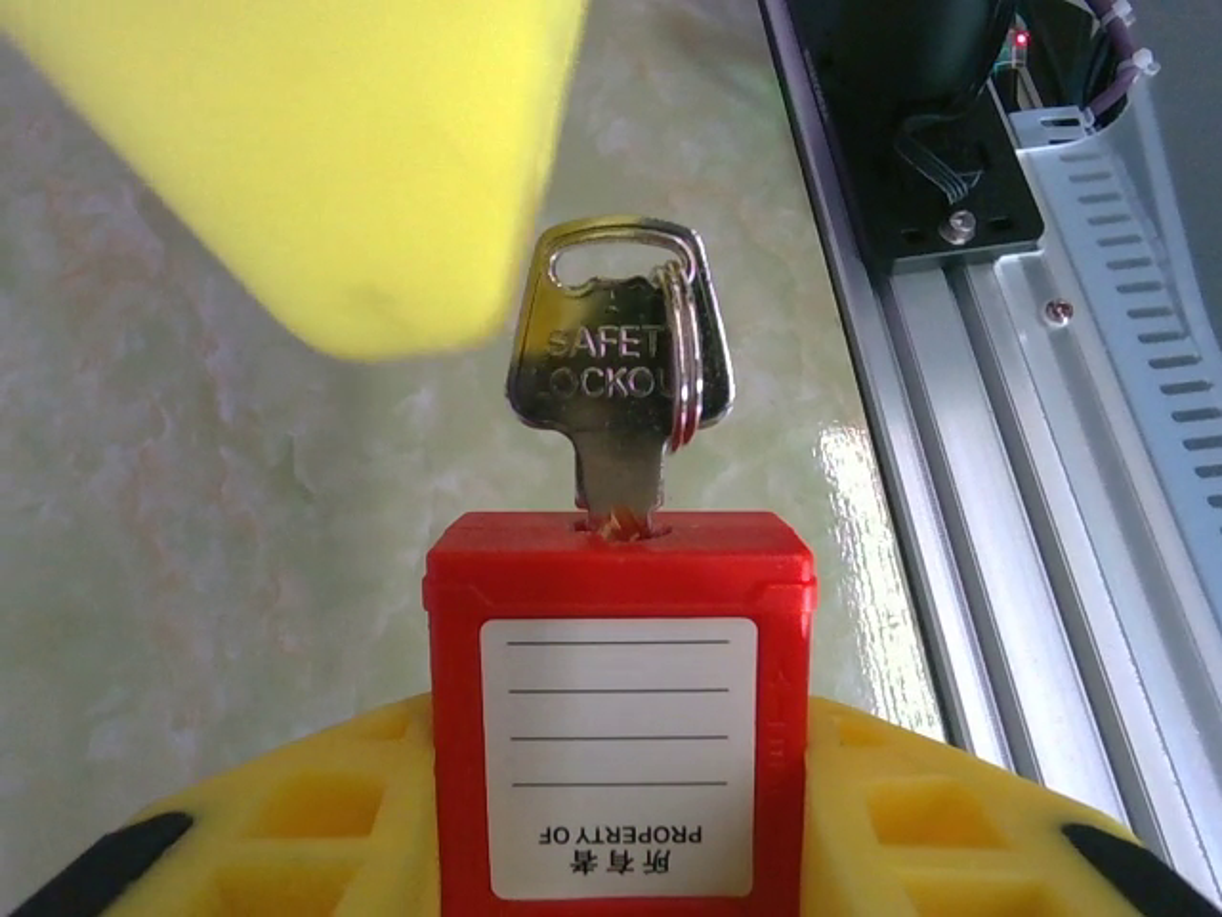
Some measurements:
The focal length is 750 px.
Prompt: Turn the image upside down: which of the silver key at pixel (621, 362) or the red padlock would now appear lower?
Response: The silver key.

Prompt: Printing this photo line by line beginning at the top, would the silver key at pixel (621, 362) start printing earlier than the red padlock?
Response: Yes.

